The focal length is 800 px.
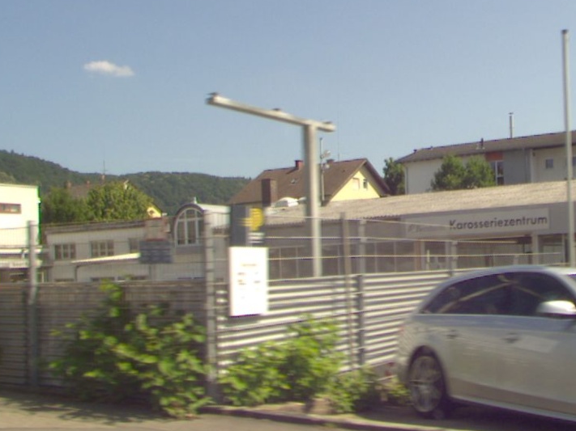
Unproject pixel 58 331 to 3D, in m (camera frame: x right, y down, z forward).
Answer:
(-2.28, 1.14, 8.28)

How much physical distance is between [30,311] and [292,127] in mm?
3314

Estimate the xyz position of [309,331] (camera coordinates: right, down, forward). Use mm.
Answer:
(227, 1135, 8050)

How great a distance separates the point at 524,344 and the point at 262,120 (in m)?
3.58

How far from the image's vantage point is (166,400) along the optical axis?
6776 millimetres

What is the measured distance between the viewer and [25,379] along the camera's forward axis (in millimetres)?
8518

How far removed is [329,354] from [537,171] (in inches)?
2538

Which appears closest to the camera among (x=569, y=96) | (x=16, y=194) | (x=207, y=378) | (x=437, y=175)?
(x=207, y=378)

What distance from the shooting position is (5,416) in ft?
24.5

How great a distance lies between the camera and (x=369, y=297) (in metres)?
9.06

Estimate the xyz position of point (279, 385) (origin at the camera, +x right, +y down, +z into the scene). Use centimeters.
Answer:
(-7, 154, 747)

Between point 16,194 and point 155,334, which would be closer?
point 155,334

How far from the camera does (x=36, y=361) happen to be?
8.41 meters

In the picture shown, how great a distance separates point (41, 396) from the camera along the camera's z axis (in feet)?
26.7

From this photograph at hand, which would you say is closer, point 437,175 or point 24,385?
point 24,385

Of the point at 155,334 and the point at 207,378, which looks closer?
the point at 207,378

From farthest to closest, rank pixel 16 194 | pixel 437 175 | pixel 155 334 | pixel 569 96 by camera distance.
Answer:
1. pixel 16 194
2. pixel 437 175
3. pixel 569 96
4. pixel 155 334

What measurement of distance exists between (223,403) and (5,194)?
72.6m

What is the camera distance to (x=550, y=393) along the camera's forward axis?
5913 millimetres

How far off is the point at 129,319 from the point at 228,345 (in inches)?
45.0

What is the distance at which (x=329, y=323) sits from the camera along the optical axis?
26.9 feet

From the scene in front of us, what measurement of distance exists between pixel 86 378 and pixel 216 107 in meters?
2.76

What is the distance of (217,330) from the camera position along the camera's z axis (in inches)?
276
